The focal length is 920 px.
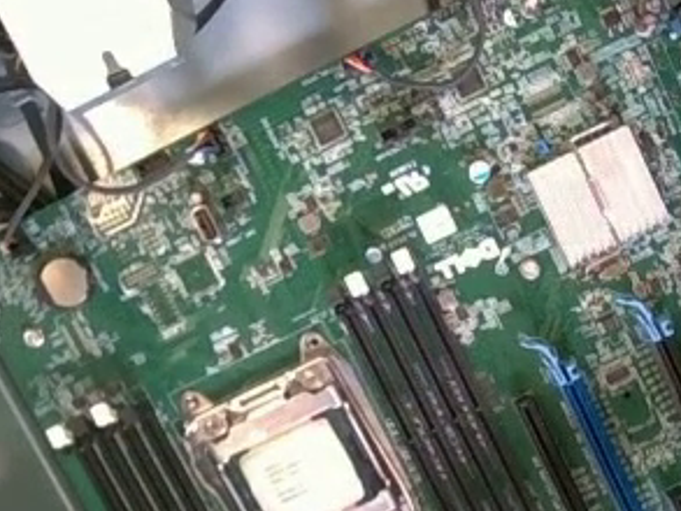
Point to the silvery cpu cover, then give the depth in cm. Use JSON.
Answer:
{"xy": [291, 396], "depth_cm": 37.3}

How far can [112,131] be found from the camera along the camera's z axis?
15.50 inches

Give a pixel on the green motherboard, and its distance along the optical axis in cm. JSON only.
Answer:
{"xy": [626, 307], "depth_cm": 36.1}

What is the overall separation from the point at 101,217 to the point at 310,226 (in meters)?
0.08

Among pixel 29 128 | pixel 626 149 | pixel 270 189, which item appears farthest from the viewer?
pixel 29 128

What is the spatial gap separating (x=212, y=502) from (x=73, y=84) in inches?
7.13

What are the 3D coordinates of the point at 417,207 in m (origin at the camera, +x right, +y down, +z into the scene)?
(0.031, -0.019, 0.369)

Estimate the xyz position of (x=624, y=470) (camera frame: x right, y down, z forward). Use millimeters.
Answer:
(117, 89, 363)

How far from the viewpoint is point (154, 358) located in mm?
384

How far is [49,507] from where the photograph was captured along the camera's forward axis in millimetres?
374

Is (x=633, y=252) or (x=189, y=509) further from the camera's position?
(x=189, y=509)

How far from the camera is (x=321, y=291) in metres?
0.38

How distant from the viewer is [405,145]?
36.8cm

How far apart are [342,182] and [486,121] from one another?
6.2 cm

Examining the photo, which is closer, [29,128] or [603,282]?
[603,282]

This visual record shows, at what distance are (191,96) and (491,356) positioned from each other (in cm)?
16.3

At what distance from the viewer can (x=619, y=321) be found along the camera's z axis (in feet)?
1.19

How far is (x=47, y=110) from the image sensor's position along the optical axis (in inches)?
15.69

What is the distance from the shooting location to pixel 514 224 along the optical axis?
365 mm
